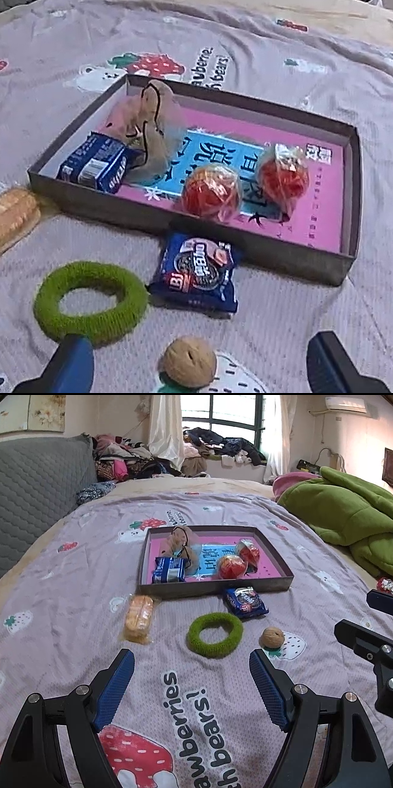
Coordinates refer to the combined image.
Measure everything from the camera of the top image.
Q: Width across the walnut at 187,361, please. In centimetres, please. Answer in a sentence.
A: The walnut at 187,361 is approximately 3.5 cm in width.
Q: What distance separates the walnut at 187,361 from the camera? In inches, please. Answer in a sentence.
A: The distance from the camera to the walnut at 187,361 is 9.7 in.
